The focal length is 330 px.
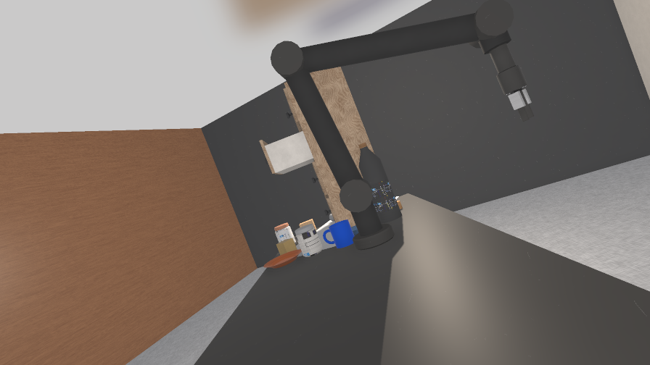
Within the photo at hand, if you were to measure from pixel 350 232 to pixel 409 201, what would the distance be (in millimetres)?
473

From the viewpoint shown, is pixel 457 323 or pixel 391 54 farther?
pixel 391 54

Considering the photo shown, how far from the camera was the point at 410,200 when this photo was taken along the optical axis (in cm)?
152.0

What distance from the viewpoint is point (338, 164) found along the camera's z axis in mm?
1004

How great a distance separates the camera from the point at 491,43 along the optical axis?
0.933 m

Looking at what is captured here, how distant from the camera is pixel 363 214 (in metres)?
1.005

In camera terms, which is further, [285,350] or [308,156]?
[308,156]

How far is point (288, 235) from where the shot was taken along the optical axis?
5.096 feet

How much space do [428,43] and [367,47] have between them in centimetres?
17.4

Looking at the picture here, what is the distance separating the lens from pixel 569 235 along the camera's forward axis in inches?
93.76

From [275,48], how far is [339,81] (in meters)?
0.405

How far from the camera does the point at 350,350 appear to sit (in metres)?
0.493

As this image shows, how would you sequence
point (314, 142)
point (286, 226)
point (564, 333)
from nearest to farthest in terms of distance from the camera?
point (564, 333), point (314, 142), point (286, 226)

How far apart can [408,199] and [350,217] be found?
1.211 ft

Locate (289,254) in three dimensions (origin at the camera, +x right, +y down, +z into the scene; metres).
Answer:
(-0.140, 0.281, 1.302)

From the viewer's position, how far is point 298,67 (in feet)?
3.218

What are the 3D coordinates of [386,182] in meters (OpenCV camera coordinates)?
(0.230, -0.001, 1.252)
